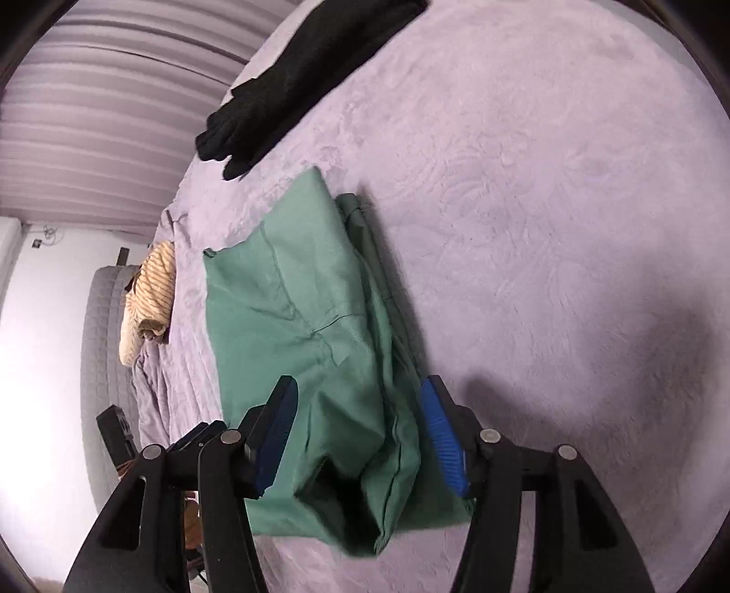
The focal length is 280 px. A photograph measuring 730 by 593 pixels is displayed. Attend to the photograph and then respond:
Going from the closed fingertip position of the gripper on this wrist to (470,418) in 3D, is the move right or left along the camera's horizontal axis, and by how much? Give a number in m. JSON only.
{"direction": "right", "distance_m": 0.039}

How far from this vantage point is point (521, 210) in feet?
0.44

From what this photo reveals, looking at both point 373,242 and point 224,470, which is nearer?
point 224,470

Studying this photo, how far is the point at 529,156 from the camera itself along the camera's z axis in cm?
12.7

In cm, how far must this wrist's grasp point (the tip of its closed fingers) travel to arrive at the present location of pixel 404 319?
7.4

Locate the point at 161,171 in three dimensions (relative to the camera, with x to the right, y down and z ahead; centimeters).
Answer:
(-122.3, -88.8, 131.3)

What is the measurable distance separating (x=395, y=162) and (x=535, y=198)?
0.12 metres

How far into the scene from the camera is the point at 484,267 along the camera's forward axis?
0.15 metres

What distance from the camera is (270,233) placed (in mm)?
231

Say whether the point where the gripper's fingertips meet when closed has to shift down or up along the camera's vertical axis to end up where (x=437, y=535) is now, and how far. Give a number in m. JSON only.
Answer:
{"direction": "down", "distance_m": 0.112}

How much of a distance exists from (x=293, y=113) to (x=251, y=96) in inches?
4.23

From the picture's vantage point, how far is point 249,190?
0.41 m

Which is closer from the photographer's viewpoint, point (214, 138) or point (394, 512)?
point (394, 512)

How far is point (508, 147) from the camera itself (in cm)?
13.7

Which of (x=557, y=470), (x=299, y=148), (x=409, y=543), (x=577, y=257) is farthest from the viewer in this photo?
(x=299, y=148)

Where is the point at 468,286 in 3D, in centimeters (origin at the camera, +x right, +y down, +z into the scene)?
(6.9, -1.5, 15.9)

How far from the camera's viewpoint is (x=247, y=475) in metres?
0.06

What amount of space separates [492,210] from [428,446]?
0.14 meters

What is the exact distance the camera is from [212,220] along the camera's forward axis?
549 mm

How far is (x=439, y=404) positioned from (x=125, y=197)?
219.4cm

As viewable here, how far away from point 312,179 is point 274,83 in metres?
0.27

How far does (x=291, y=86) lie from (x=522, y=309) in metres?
0.38

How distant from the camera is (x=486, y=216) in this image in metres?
0.15

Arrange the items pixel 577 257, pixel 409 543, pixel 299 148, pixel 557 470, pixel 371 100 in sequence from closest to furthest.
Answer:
pixel 557 470
pixel 577 257
pixel 409 543
pixel 371 100
pixel 299 148

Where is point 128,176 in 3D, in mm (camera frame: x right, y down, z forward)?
(-1439, -860, 1209)

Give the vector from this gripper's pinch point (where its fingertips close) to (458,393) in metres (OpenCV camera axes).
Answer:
(0.061, 0.012, 0.025)

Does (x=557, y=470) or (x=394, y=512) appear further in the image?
(x=394, y=512)
